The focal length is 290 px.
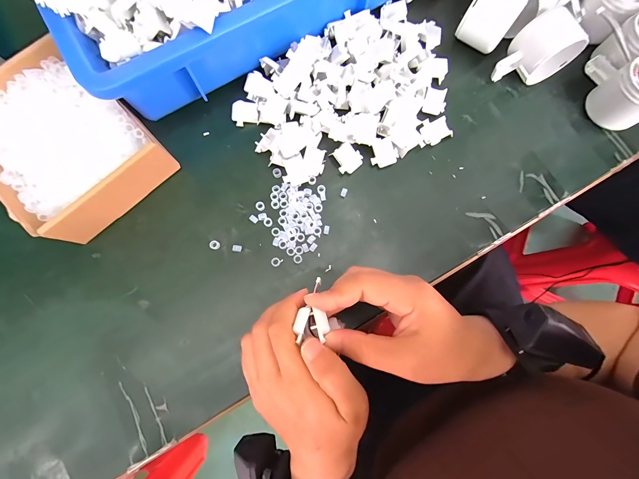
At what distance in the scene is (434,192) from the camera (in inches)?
12.42

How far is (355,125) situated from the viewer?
314mm

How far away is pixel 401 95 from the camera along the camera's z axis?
0.307 m

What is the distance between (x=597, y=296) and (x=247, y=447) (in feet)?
4.456

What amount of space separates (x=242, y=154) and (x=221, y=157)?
0.023 meters

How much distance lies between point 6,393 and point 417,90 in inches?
20.32

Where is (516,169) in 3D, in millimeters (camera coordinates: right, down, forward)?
(219, -78, 318)

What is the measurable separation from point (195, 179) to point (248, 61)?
0.144 m

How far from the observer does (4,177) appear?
0.890 feet

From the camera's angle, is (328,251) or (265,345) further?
(328,251)

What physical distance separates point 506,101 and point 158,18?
1.231 ft

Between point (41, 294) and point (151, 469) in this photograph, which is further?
point (151, 469)

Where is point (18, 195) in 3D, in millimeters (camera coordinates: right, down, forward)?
(-283, -42, 269)

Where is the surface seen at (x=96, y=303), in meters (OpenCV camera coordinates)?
(-0.226, 0.065, 0.291)

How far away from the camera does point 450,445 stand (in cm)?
22.4

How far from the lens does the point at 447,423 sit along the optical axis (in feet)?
0.784

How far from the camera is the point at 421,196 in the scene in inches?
12.30

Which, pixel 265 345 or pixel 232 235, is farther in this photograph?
pixel 232 235

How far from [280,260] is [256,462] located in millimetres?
171

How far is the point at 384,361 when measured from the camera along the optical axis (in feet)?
0.645

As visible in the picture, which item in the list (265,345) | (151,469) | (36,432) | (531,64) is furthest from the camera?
(151,469)

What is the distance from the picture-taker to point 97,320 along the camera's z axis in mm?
288

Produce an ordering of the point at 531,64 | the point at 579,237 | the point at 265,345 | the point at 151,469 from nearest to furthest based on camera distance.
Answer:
the point at 265,345, the point at 531,64, the point at 151,469, the point at 579,237
